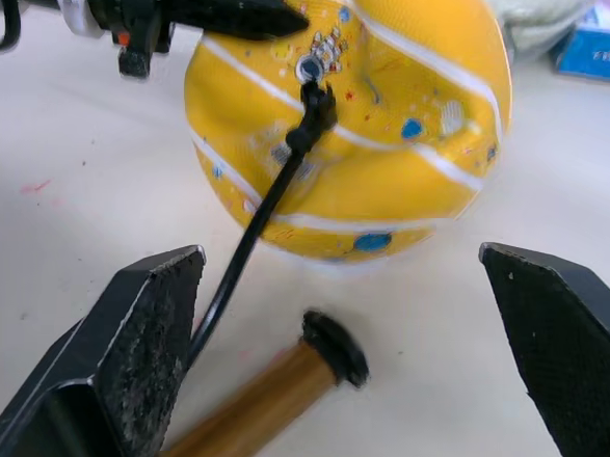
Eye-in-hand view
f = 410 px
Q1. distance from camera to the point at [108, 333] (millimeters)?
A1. 61 mm

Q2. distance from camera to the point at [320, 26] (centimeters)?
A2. 22.3 cm

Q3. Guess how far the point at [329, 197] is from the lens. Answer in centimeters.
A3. 19.6 cm

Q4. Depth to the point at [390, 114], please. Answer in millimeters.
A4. 211 mm

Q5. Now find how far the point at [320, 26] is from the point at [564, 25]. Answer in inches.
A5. 10.6 in

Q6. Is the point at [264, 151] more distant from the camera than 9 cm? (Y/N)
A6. Y

